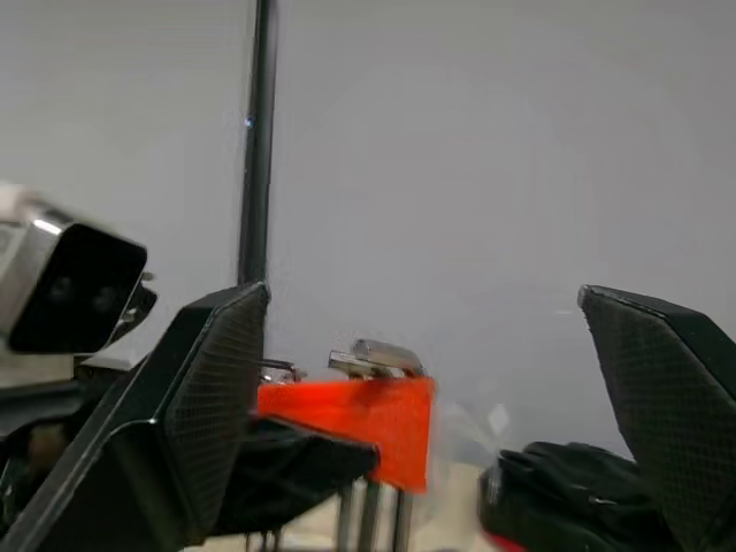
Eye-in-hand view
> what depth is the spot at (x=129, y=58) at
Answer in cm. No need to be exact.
84
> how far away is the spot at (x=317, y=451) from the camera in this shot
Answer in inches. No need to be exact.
5
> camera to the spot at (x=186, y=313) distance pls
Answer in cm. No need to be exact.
8
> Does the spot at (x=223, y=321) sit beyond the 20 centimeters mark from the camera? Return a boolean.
False
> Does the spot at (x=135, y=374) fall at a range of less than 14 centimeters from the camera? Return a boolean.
True
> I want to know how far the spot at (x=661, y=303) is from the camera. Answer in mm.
82
